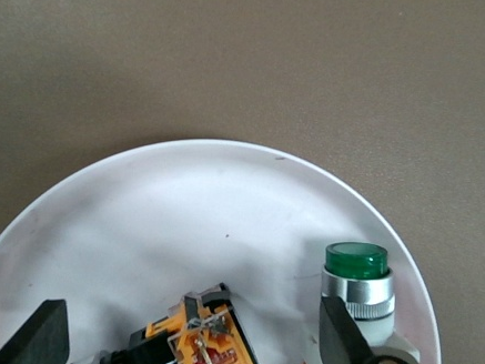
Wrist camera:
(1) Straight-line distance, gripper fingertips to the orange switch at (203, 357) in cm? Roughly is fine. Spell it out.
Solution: Two centimetres.
